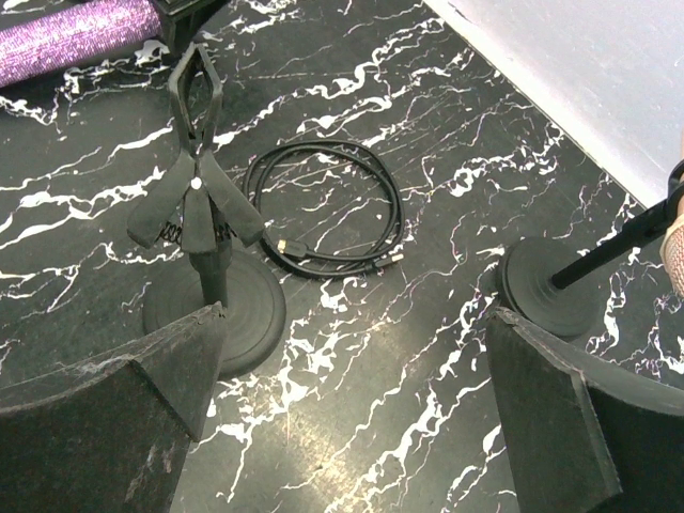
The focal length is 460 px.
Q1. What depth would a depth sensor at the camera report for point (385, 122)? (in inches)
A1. 20

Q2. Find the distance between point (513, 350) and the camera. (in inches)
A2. 5

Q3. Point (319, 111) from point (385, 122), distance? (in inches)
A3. 3

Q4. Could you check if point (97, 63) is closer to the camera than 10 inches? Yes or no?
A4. no

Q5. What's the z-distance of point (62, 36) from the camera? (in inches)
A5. 17

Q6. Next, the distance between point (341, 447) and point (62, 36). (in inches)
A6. 17

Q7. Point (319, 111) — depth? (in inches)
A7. 20

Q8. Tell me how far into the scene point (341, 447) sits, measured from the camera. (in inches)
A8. 14

